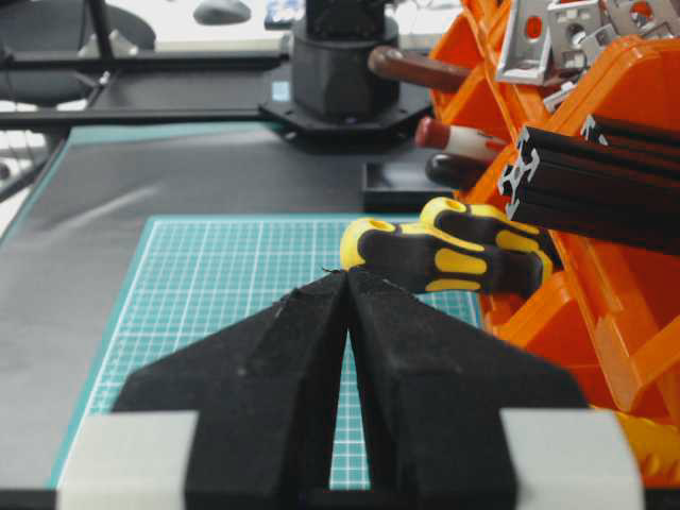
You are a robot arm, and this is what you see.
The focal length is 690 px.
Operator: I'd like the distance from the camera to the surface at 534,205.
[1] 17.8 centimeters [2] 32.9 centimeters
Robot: [1]
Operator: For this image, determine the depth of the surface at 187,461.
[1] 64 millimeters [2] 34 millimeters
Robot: [1]
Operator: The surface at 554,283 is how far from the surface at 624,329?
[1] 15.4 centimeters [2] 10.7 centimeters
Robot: [2]
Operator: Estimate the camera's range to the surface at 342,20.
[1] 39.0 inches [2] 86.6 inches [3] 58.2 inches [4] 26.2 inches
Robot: [4]
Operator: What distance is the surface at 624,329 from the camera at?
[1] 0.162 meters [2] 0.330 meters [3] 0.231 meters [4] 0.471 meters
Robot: [1]
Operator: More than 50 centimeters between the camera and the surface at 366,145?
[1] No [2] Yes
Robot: [2]
